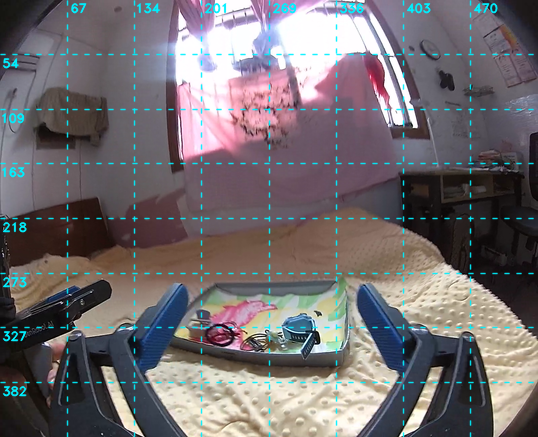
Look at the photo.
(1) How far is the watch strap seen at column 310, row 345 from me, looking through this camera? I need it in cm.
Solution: 25.5 centimetres
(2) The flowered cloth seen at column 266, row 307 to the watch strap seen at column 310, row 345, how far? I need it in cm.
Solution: 20.7 centimetres
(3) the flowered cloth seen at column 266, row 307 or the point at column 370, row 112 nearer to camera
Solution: The flowered cloth seen at column 266, row 307
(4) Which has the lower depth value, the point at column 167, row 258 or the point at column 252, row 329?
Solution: The point at column 252, row 329
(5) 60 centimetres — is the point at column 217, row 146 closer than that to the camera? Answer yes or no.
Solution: No
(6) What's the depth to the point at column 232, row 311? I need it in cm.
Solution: 45.5 centimetres
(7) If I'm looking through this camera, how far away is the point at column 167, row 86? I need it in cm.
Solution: 114.3 centimetres
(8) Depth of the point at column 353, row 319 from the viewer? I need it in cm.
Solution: 33.0 centimetres
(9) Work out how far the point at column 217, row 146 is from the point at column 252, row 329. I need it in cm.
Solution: 112.9 centimetres
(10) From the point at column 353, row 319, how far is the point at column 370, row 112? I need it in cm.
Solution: 118.9 centimetres
